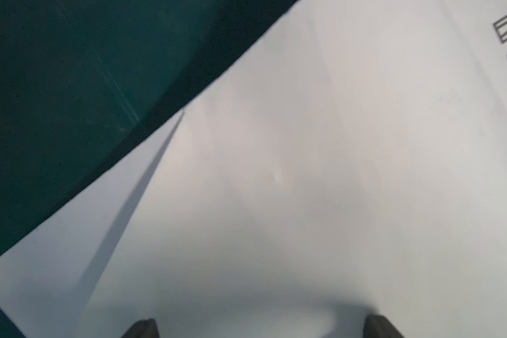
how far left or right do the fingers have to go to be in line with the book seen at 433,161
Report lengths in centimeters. It's 5 centimeters right.
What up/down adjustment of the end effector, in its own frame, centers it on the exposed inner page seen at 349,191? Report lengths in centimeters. Shift 4 centimeters up.
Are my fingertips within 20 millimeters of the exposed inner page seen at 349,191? nope
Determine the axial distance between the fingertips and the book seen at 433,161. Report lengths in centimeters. 1 centimeter along the approach axis.
